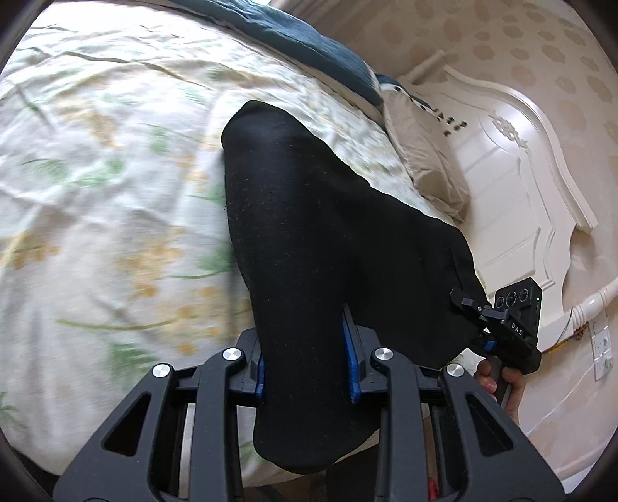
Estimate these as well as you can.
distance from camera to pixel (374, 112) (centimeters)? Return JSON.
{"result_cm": 72.3}
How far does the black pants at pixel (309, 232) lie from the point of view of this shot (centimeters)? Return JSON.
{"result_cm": 11.8}
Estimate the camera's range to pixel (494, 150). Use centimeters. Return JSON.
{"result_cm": 68.7}
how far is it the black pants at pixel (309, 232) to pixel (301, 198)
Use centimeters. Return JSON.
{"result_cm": 2.0}
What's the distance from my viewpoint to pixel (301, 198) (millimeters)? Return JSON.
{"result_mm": 125}
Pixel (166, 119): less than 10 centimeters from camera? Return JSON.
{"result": false}
